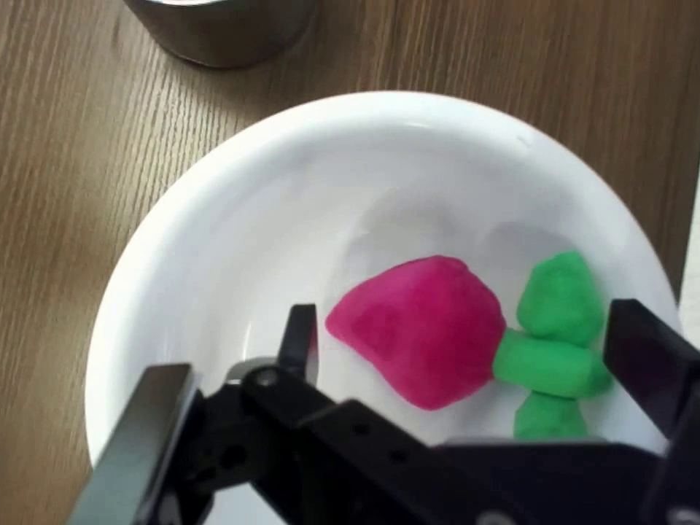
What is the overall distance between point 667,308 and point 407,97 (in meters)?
0.122

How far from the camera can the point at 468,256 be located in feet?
0.812

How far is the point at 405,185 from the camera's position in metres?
0.240

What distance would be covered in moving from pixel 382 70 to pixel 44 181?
0.540 ft

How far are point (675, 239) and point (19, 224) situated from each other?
30.8 centimetres

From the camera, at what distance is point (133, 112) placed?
25.3 cm

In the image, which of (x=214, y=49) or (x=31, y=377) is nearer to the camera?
(x=214, y=49)

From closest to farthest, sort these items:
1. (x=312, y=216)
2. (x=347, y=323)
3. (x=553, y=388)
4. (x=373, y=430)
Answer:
(x=373, y=430) < (x=553, y=388) < (x=347, y=323) < (x=312, y=216)

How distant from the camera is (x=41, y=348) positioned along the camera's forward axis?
0.251 meters

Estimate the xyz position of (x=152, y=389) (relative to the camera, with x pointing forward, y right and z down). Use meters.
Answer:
(0.108, -0.039, 0.025)

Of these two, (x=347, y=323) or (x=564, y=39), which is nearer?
(x=347, y=323)

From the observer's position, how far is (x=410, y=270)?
0.215 m

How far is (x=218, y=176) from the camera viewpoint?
0.627 ft

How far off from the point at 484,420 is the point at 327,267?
103mm

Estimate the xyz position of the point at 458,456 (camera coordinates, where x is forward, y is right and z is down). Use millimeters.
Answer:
(90, 18, 33)

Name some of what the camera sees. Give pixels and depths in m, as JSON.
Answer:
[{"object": "white basin", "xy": [374, 112], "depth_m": 0.192}, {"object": "green leafy stem", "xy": [553, 364], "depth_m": 0.192}, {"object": "red plush toy", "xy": [421, 327], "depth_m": 0.207}]

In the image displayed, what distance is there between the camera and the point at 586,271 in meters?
0.199

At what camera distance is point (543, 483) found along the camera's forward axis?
8.2cm
